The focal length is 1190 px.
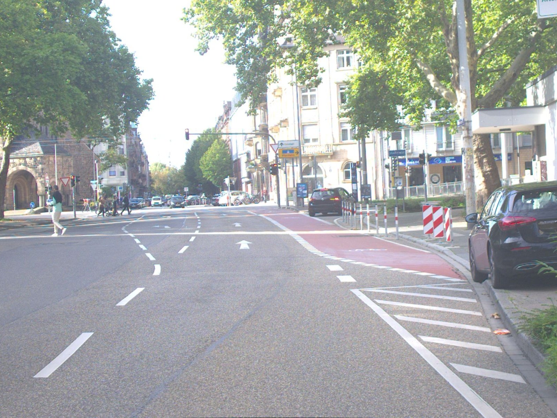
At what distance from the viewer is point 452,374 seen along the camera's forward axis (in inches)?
376

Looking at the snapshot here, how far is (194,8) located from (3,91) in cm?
1710

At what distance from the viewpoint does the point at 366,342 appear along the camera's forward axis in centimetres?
1163

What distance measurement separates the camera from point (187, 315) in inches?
566

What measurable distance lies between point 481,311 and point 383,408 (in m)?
6.40

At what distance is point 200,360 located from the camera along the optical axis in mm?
10623

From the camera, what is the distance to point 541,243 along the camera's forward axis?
1526 cm

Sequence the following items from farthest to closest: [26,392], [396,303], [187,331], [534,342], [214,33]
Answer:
[214,33] → [396,303] → [187,331] → [534,342] → [26,392]

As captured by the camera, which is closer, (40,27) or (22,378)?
(22,378)

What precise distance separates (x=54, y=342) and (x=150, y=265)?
12.1 meters

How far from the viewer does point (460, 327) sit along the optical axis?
42.2 feet

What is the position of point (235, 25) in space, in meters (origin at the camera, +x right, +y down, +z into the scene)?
(-1.60, -6.72, 43.99)

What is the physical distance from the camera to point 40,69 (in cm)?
5974

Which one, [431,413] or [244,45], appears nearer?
[431,413]

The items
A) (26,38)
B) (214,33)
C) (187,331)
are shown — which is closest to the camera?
(187,331)

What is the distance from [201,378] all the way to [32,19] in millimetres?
53711

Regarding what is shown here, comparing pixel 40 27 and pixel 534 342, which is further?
pixel 40 27

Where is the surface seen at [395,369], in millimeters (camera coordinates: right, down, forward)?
(979, 1328, 9975)

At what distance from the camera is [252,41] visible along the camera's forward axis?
5078 cm

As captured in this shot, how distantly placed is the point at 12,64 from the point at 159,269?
132 feet

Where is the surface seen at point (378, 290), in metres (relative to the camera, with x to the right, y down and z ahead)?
(1.46, 1.18, 17.42)

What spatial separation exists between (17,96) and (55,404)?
5498 centimetres

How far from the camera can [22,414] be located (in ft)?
26.5
